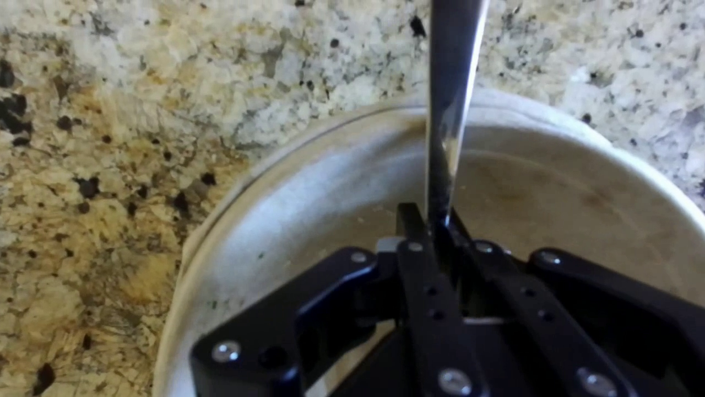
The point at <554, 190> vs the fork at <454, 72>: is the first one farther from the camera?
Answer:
yes
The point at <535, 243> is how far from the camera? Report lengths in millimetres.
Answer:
181 millimetres
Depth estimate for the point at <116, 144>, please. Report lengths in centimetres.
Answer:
20.5 centimetres
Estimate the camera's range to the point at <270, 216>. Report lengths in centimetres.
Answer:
14.7 centimetres
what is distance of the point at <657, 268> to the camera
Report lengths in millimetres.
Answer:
148 millimetres
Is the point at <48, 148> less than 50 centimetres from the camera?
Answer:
yes
